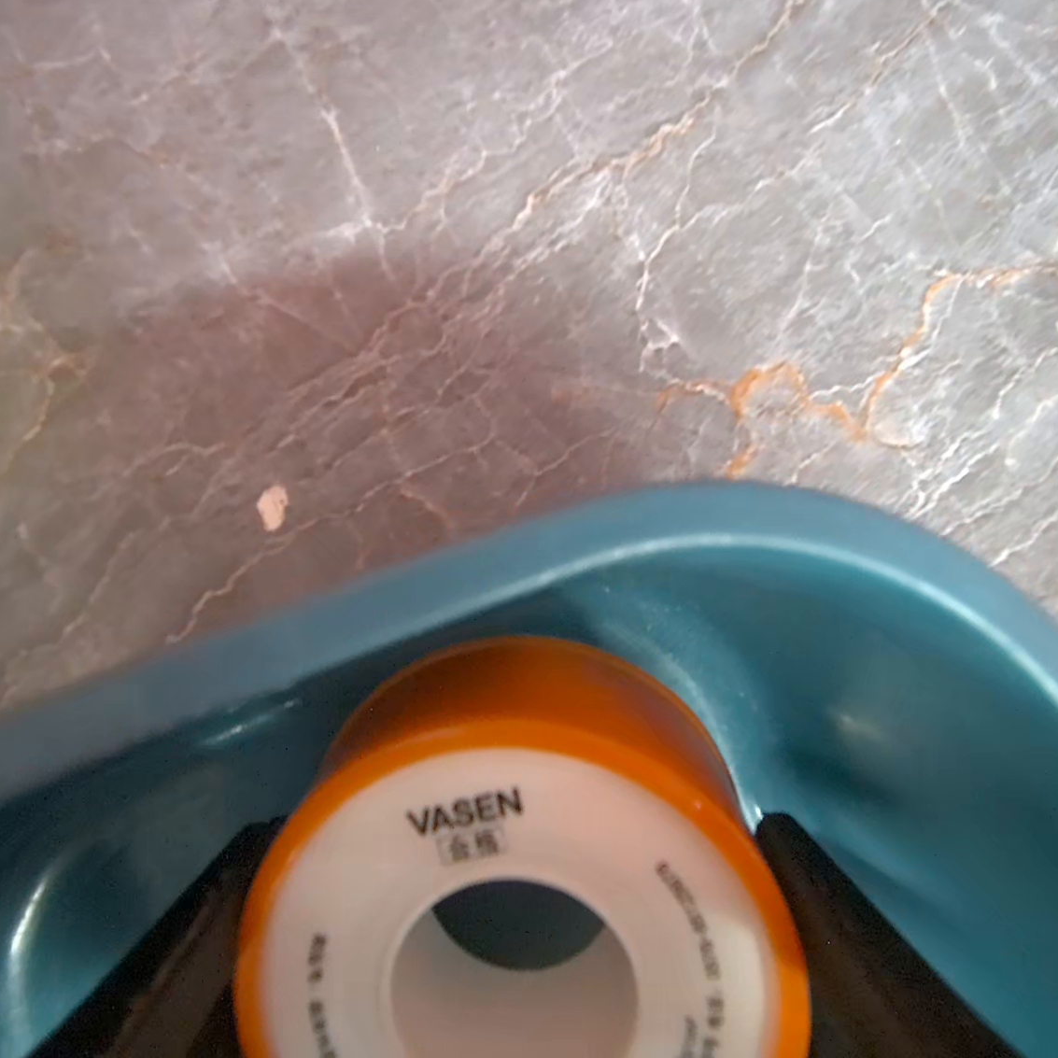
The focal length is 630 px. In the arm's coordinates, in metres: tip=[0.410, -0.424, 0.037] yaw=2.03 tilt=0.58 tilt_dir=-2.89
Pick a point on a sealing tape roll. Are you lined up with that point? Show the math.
Sealing tape roll: at (523, 781)
Going straight down, the gripper lands at: (500, 797)
Error right in the picture ~ -0.003 m
Error up in the picture ~ 0.021 m
Picture right, in the arm's axes = (cos(yaw), sin(yaw)) = (cos(2.03), sin(2.03)) = (-0.443, 0.896)
Picture up, in the arm's axes = (-sin(yaw), cos(yaw)) = (-0.896, -0.443)
Move = error right * picture right + error up * picture up = -0.003 * (-0.443, 0.896) + 0.021 * (-0.896, -0.443) = (-0.017, -0.012) m
New position = tip + move = (0.410, -0.424) + (-0.017, -0.012) = (0.393, -0.436) m
Length of the move = sqrt((-0.017)**2 + (-0.012)**2) = 0.021 m
Lined up (within 0.02 m)? 0.021 >= 0.02, so no
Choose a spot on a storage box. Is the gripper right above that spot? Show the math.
Storage box: at (887, 558)
Going straight down, the gripper lands at: (500, 797)
Error right in the picture ~ 0.028 m
Error up in the picture ~ 0.042 m
Picture right, in the arm's axes = (cos(yaw), sin(yaw)) = (cos(2.03), sin(2.03)) = (-0.443, 0.896)
Picture up, in the arm's axes = (-sin(yaw), cos(yaw)) = (-0.896, -0.443)
Move = error right * picture right + error up * picture up = 0.028 * (-0.443, 0.896) + 0.042 * (-0.896, -0.443) = (-0.050, 0.006) m
New position = tip + move = (0.410, -0.424) + (-0.050, 0.006) = (0.360, -0.418) m
Length of the move = sqrt((-0.050)**2 + 0.006**2) = 0.050 m
Lined up (within 0.02 m)? 0.050 >= 0.02, so no
